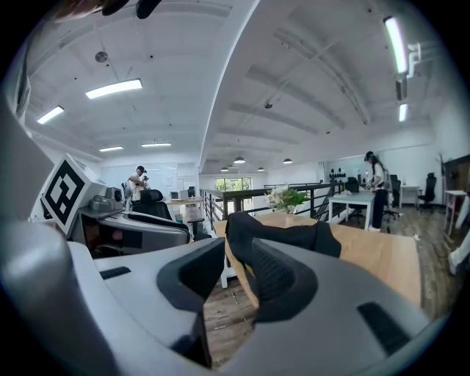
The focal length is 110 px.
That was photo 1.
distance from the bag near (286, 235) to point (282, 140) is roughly 5.9 m
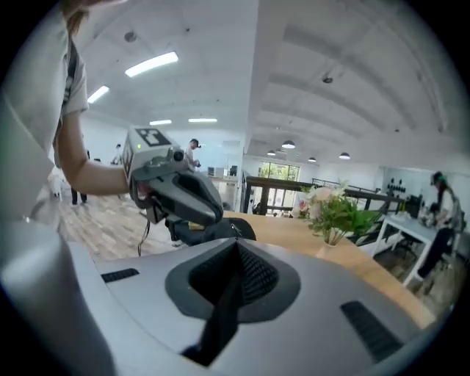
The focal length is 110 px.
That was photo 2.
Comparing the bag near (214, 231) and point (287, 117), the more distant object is point (287, 117).
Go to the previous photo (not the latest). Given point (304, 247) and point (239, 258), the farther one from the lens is point (239, 258).
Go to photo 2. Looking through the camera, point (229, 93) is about 3.1 m away.
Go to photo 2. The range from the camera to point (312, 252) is 0.4 m.
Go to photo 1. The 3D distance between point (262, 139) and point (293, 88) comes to 3.0 m.
